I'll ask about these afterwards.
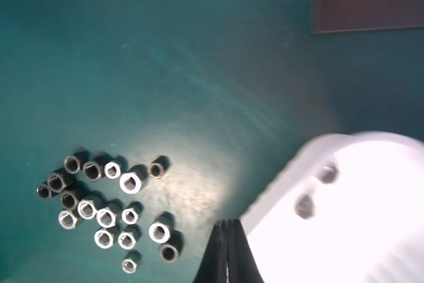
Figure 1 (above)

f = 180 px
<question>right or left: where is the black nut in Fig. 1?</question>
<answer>left</answer>
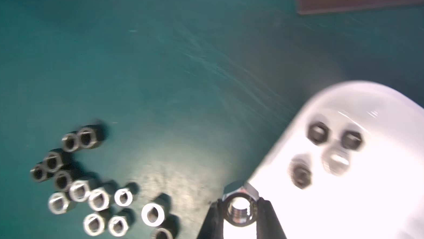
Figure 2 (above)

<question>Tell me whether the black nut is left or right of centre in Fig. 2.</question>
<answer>right</answer>
